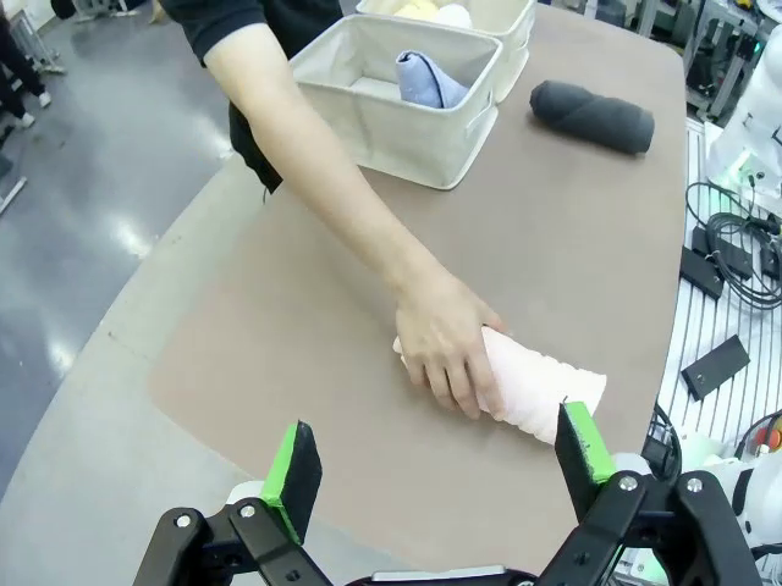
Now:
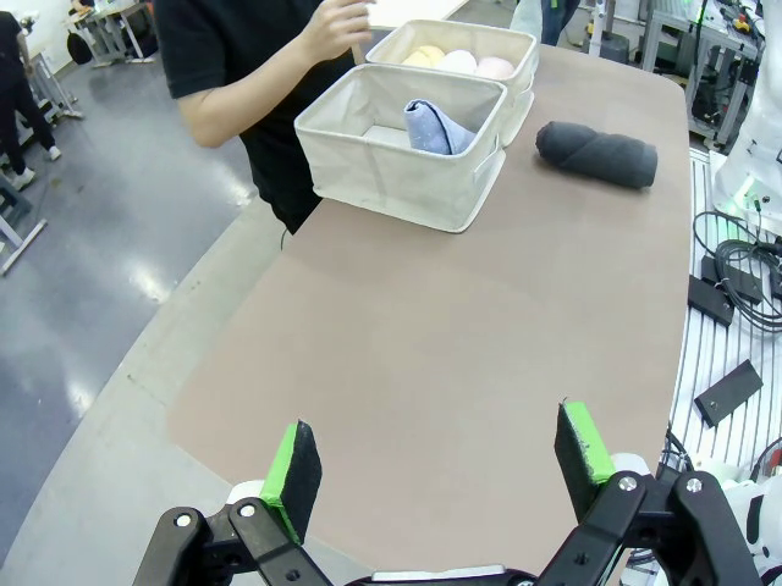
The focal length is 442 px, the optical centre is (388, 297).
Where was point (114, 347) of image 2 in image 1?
[94, 304]
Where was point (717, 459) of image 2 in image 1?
[702, 433]
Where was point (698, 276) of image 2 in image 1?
[689, 247]
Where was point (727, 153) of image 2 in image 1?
[723, 125]
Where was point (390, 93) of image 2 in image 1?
[380, 44]
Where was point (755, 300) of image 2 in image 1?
[745, 276]
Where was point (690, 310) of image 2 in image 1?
[681, 281]
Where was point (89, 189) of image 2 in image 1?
[70, 145]
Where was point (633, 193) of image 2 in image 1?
[628, 158]
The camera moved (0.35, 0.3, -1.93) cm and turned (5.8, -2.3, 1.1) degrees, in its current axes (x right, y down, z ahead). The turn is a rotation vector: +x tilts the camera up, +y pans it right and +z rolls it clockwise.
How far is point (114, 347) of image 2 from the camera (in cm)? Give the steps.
In image 1: (94, 304)
Lens distortion: too large to triangulate
Depth: about 169.8 cm
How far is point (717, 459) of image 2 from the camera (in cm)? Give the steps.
In image 1: (702, 433)
Lens distortion: too large to triangulate
Depth: about 52.7 cm
